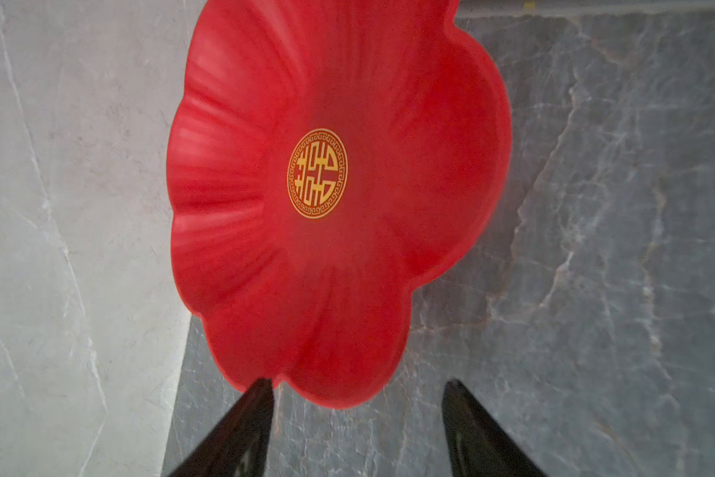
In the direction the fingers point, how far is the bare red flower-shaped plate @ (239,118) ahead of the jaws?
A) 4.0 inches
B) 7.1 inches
B
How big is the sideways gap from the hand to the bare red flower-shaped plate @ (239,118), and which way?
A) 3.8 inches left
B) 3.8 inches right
A
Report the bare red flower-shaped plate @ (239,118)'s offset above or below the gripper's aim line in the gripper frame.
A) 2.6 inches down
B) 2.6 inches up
B
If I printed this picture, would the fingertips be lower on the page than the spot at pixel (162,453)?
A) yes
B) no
B
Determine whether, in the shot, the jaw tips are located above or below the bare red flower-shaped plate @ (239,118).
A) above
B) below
B
